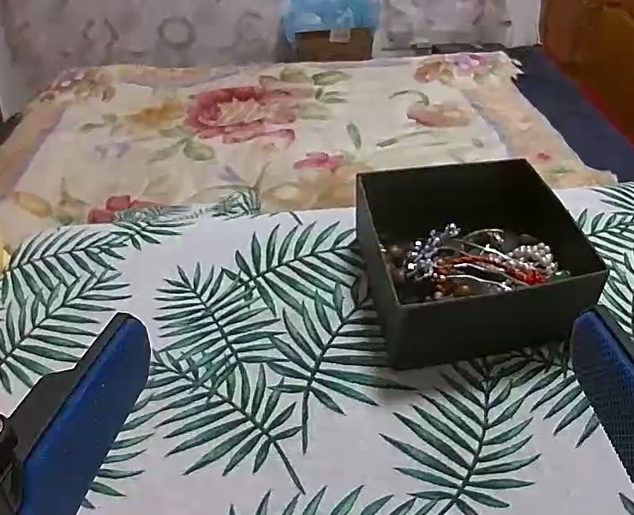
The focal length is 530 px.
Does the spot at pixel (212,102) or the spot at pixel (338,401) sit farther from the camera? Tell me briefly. It would be the spot at pixel (212,102).
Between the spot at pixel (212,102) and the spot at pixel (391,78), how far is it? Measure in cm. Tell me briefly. Around 47.4 cm, point to point.
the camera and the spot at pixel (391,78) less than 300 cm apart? Yes.
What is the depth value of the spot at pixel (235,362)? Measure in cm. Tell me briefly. Maybe 31.0 cm.
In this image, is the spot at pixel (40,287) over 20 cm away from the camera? Yes.
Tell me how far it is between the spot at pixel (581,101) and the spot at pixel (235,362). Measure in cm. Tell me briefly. Roughly 121.7 cm in a straight line.
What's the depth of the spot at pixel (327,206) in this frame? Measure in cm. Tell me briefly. It's about 88.0 cm away.
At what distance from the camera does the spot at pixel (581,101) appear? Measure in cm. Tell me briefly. Somewhere near 118.1 cm.
